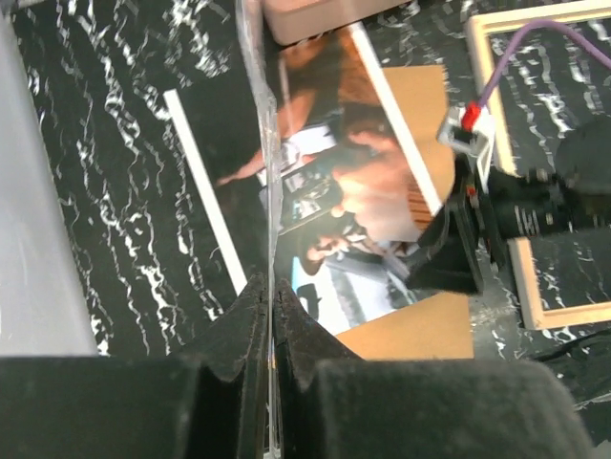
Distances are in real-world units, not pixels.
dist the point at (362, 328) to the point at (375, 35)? approx. 41.3 centimeters
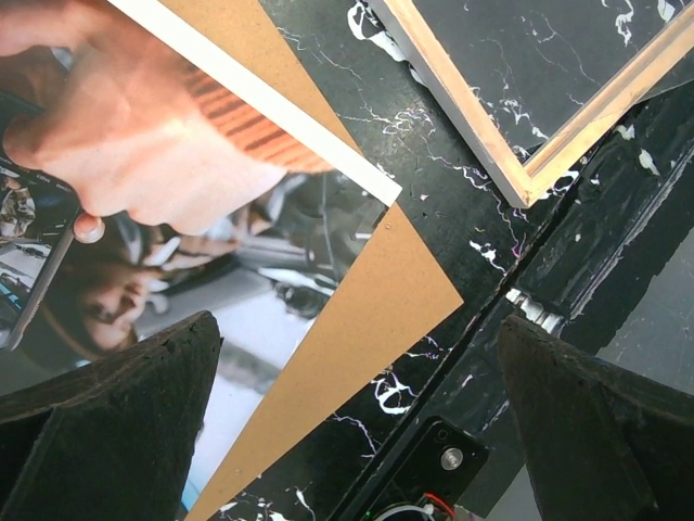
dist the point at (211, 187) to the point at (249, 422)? approx. 16.5 centimeters
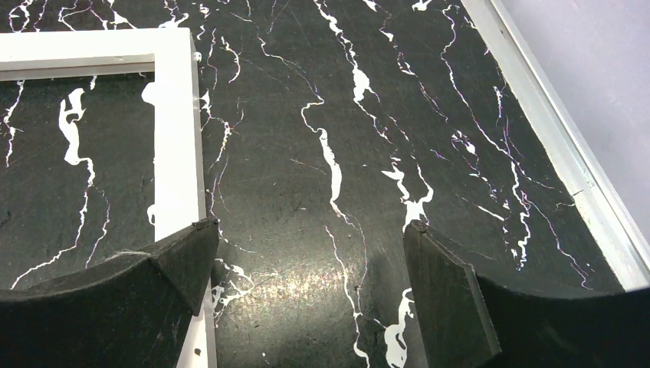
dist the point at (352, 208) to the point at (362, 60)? approx. 11.3 centimeters
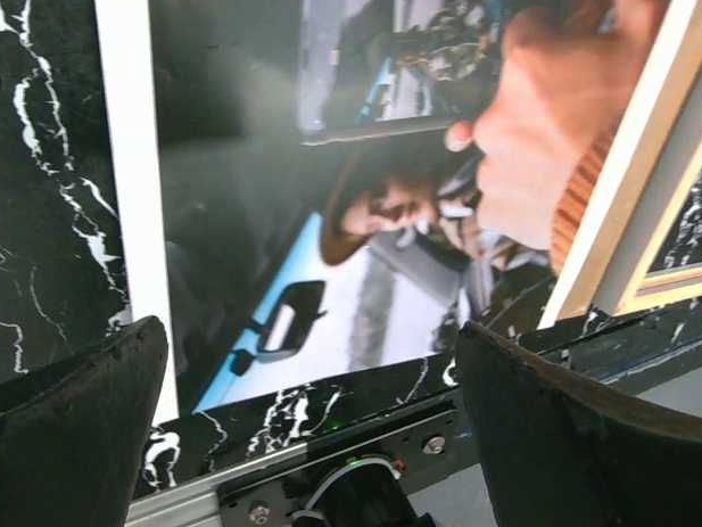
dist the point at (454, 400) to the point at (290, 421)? approx. 15.2 centimeters
